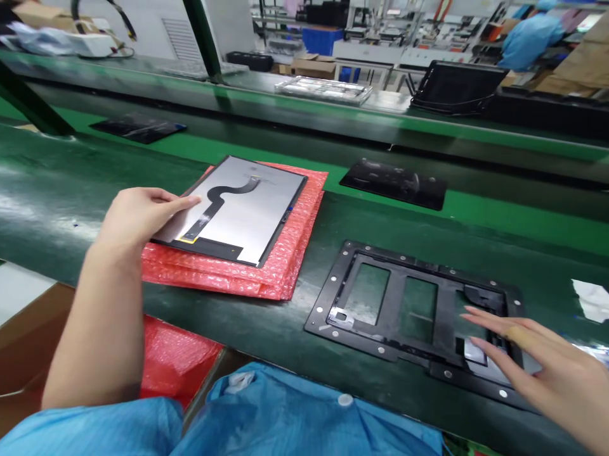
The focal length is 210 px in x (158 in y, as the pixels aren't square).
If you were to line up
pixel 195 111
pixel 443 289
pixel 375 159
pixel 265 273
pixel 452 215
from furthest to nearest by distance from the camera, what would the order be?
pixel 195 111, pixel 375 159, pixel 452 215, pixel 443 289, pixel 265 273

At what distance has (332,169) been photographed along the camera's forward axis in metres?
0.520

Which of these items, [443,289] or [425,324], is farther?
[443,289]

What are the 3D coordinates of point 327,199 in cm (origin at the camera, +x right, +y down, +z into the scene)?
(4.8, -7.9, 44.2)

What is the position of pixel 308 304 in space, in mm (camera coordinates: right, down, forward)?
(6, 149, 310)

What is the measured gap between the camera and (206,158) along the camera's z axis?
0.531 m

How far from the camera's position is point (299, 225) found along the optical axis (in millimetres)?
312

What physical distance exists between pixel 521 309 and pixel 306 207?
0.379m

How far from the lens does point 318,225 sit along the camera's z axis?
15.82 inches

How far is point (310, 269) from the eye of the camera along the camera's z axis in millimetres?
352

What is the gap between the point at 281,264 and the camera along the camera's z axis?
27.2cm

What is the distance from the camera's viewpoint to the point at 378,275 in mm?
343

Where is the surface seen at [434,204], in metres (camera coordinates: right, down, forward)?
(0.288, -0.068, 0.455)

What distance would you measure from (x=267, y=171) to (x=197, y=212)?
14.6cm

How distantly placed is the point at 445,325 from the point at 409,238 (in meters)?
0.186

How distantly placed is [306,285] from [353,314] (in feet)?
0.284

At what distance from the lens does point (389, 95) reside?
80.11 inches

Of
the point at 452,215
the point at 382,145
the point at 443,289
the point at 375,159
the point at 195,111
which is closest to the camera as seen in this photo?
the point at 443,289

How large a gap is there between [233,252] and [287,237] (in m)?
0.075

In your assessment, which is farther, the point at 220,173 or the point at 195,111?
the point at 195,111

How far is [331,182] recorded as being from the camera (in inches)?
19.10

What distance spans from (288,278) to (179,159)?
478 mm
